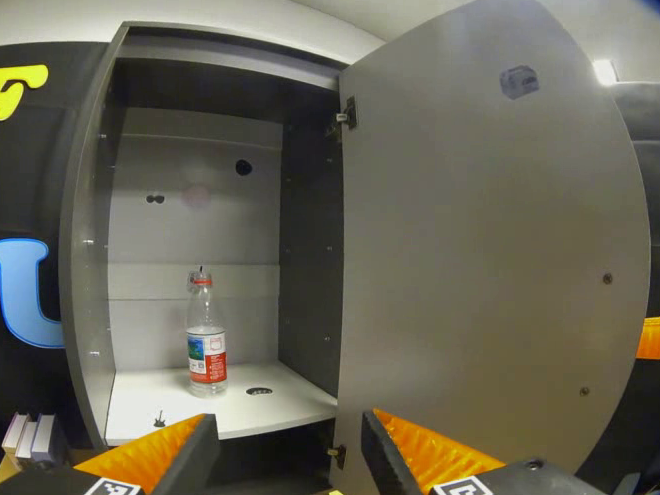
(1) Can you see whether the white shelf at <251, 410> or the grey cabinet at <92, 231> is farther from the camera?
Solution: That would be the white shelf.
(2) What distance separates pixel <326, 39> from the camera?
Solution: I'd estimate 104.8 centimetres.
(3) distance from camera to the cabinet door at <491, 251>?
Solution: About 25.9 centimetres from the camera.
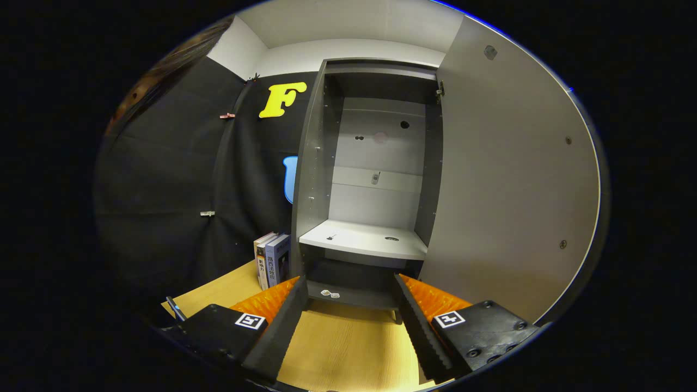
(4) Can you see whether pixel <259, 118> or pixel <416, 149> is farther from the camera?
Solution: That would be pixel <259, 118>.
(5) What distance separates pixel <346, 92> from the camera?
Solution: I'd estimate 55.1 centimetres.
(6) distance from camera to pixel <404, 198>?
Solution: About 62.1 centimetres from the camera.
